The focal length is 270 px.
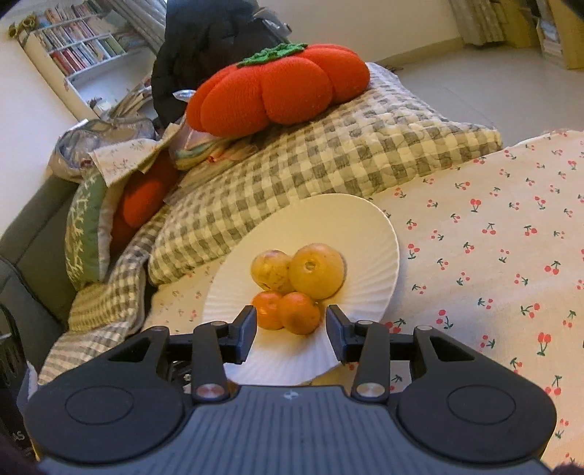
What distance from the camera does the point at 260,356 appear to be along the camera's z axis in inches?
8.98

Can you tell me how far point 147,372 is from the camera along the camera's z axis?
59 mm

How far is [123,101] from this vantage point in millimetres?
1098

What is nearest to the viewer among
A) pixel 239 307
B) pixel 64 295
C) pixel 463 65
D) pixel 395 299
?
pixel 395 299

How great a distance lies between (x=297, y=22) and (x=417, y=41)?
939 mm

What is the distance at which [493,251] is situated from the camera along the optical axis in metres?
0.192

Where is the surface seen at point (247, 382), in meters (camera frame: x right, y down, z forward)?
(-0.034, 0.106, 0.196)

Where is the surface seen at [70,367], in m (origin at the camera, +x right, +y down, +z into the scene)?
(-0.450, 0.244, 0.379)

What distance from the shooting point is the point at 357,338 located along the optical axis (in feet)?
0.325

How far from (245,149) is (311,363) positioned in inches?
15.43

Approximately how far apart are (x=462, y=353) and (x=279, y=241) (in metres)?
0.260

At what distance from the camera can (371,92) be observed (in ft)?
1.286

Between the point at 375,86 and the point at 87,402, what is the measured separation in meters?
0.535

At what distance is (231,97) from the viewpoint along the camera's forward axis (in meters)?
0.383

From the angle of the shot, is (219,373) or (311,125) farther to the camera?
(311,125)

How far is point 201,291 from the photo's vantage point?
0.392m

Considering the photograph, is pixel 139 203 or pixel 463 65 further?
pixel 463 65

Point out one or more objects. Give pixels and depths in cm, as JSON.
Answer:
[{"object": "white ribbed plate", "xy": [369, 234], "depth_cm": 23.7}, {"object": "red tomato cushion", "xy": [281, 88], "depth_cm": 36.4}, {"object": "green checked quilt", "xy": [329, 154], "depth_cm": 32.9}]
